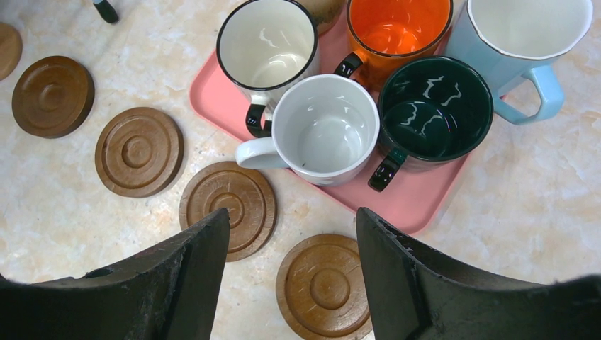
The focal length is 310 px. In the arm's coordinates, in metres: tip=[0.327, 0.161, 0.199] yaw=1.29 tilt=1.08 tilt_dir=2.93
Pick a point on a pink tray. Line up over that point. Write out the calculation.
Pink tray: pixel (407, 203)
Spot straight below the gripper: (317, 226)
Error right in the picture ≈ 0.094 m
Error up in the picture ≈ 0.023 m
Picture right, in the arm's axes = (cos(yaw), sin(yaw)) = (cos(1.29), sin(1.29)) = (0.277, 0.961)
Picture up, in the arm's axes = (-sin(yaw), cos(yaw)) = (-0.961, 0.277)
Move = error right · picture right + error up · picture up = 0.094 · (0.277, 0.961) + 0.023 · (-0.961, 0.277) = (0.004, 0.097) m
Goal = tip + move = (0.327, 0.161) + (0.004, 0.097) = (0.331, 0.258) m
Distance to move = √(0.004² + 0.097²) = 0.097 m
Lined up to begin with (within 0.02 m)? 0.097 ≥ 0.02, so no
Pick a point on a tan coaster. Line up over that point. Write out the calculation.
Tan coaster: pixel (140, 141)
Spot straight below the gripper: (317, 226)
Error right in the picture ≈ -0.209 m
Error up in the picture ≈ 0.100 m
Picture right, in the arm's axes = (cos(yaw), sin(yaw)) = (cos(1.29), sin(1.29)) = (0.277, 0.961)
Picture up, in the arm's axes = (-sin(yaw), cos(yaw)) = (-0.961, 0.277)
Move = error right · picture right + error up · picture up = -0.209 · (0.277, 0.961) + 0.100 · (-0.961, 0.277) = (-0.154, -0.173) m
Goal = tip + move = (0.327, 0.161) + (-0.154, -0.173) = (0.173, -0.012) m
Distance to move = √((-0.154)² + (-0.173)²) = 0.232 m
Lined up to begin with (within 0.02 m)? 0.232 ≥ 0.02, so no
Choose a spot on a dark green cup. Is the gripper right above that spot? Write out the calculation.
Dark green cup: pixel (434, 103)
Spot straight below the gripper: (317, 226)
Error right in the picture ≈ 0.122 m
Error up in the picture ≈ 0.122 m
Picture right, in the arm's axes = (cos(yaw), sin(yaw)) = (cos(1.29), sin(1.29)) = (0.277, 0.961)
Picture up, in the arm's axes = (-sin(yaw), cos(yaw)) = (-0.961, 0.277)
Move = error right · picture right + error up · picture up = 0.122 · (0.277, 0.961) + 0.122 · (-0.961, 0.277) = (-0.083, 0.151) m
Goal = tip + move = (0.327, 0.161) + (-0.083, 0.151) = (0.244, 0.312) m
Distance to move = √((-0.083)² + 0.151²) = 0.172 m
Lined up (within 0.02 m)? 0.172 ≥ 0.02, so no
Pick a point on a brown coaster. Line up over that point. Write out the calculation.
Brown coaster: pixel (230, 187)
Spot straight below the gripper: (317, 226)
Error right in the picture ≈ -0.095 m
Error up in the picture ≈ 0.043 m
Picture right, in the arm's axes = (cos(yaw), sin(yaw)) = (cos(1.29), sin(1.29)) = (0.277, 0.961)
Picture up, in the arm's axes = (-sin(yaw), cos(yaw)) = (-0.961, 0.277)
Move = error right · picture right + error up · picture up = -0.095 · (0.277, 0.961) + 0.043 · (-0.961, 0.277) = (-0.068, -0.079) m
Goal = tip + move = (0.327, 0.161) + (-0.068, -0.079) = (0.259, 0.082) m
Distance to move = √((-0.068)² + (-0.079)²) = 0.104 m
Lined up to begin with (within 0.02 m)? 0.104 ≥ 0.02, so no
